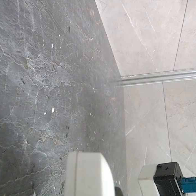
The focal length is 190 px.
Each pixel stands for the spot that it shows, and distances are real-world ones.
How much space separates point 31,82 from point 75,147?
0.390 ft

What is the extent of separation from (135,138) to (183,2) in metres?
0.536

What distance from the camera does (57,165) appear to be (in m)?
0.206

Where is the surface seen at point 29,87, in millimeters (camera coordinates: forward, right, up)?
(166, -62, 9)

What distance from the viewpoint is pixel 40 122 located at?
0.178 meters

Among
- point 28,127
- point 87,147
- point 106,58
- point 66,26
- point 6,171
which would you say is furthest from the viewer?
point 106,58

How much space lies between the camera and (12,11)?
15.0 cm

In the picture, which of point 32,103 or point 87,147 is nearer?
point 32,103

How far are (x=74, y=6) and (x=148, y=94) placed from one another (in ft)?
2.177

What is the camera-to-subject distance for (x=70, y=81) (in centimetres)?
25.7

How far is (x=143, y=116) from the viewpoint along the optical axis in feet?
2.827

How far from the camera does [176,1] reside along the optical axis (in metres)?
0.490

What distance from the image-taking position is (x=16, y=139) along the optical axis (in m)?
0.146

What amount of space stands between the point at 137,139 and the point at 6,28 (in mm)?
769

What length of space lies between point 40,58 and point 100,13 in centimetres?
38.6

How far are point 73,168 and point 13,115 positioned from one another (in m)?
0.092

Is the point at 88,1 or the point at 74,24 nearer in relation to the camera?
the point at 74,24

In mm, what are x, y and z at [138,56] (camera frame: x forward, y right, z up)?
(733, 157, 154)

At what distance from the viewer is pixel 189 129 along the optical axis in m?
0.796

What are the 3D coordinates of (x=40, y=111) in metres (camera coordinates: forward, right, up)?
(0.181, -0.056, -0.012)

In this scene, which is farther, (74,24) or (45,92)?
(74,24)

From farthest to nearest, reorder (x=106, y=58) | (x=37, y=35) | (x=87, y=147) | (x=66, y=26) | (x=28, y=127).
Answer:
1. (x=106, y=58)
2. (x=87, y=147)
3. (x=66, y=26)
4. (x=37, y=35)
5. (x=28, y=127)

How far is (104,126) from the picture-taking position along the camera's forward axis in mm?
431
